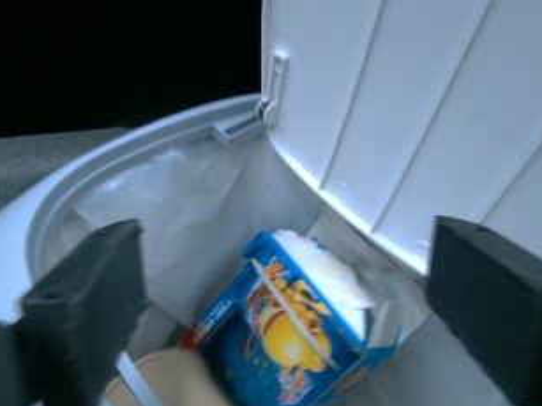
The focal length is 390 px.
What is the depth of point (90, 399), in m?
0.067
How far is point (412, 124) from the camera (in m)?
0.141
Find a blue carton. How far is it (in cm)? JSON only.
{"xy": [276, 343], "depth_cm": 21.5}
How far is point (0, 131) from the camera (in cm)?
138.2
